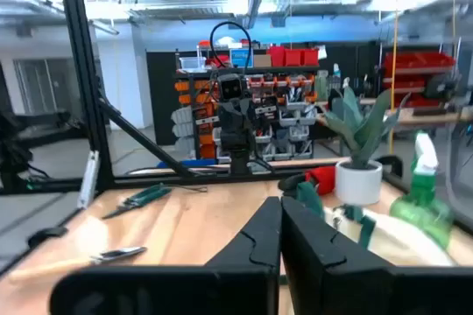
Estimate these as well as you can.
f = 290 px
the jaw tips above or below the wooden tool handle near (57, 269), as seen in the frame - above
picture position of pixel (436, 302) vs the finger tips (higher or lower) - lower
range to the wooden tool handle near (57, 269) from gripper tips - 17.7 in
